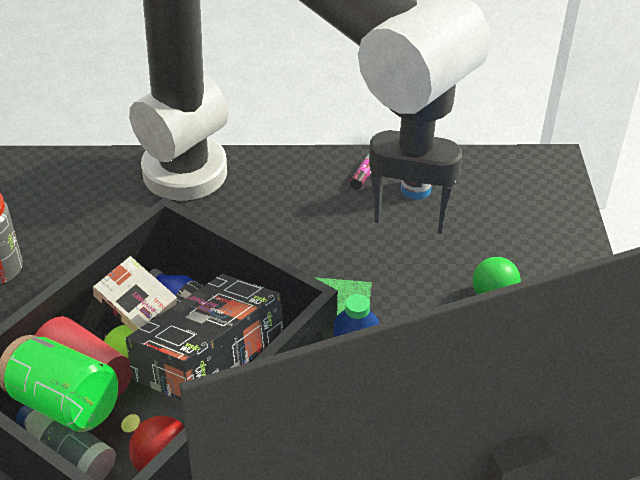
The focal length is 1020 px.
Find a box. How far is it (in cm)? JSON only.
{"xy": [205, 334], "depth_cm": 119.6}
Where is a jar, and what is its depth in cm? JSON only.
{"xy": [58, 382], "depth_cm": 114.8}
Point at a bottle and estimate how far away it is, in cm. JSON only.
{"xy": [69, 443], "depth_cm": 121.8}
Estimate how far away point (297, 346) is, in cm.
128.1
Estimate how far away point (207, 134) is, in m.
1.574
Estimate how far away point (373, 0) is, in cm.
113.6
